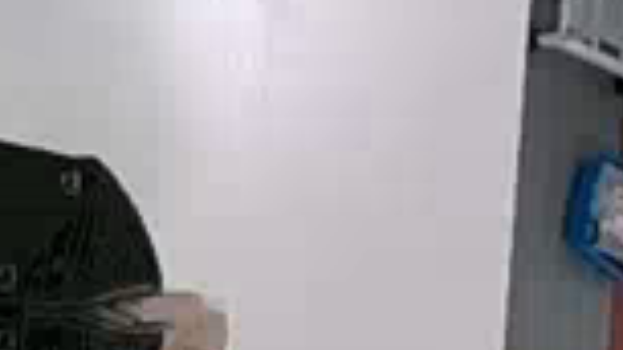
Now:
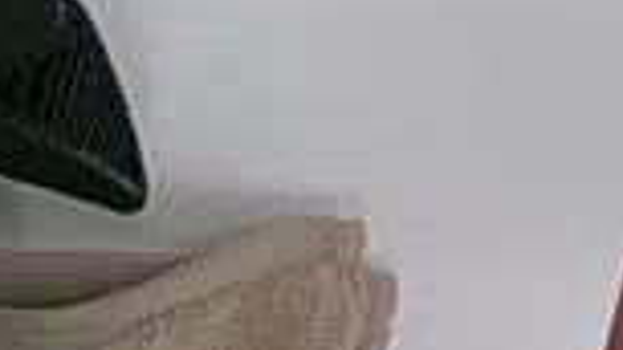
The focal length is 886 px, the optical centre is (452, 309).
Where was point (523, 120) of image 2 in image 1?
[353, 201]
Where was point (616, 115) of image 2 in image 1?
[458, 201]
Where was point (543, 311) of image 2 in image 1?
out of view
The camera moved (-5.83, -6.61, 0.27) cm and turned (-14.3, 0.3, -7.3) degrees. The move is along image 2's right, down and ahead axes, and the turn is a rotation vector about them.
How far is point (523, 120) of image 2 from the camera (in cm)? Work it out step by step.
Match in image 1: (353, 201)
Lens distortion: small
With the camera's turn undone = (353, 201) rotated by (14.3, -0.3, 7.3) degrees = (372, -48)
Shift in y = -48 - 120 = -168 px
Pixels from centre = -48 - 309 = -357 px
Depth = (focal length · move down - pixels from centre · move ahead) / shift = (886 · (-6.61) - (-357) · 0.27) / (-168) = (-5856.46 - (-96.39)) / (-168) = -5760.07 / (-168) = 34.3 cm
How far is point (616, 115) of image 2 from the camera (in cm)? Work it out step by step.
Match in image 1: (458, 201)
Lens distortion: small
With the camera's turn undone = (458, 201) rotated by (14.3, -0.3, 7.3) degrees = (483, -33)
Shift in y = -33 - 115 = -148 px
Pixels from centre = -33 - 309 = -342 px
Depth = (focal length · move down - pixels from centre · move ahead) / shift = (886 · (-6.61) - (-342) · 0.27) / (-148) = (-5856.46 - (-92.34)) / (-148) = -5764.12 / (-148) = 38.9 cm
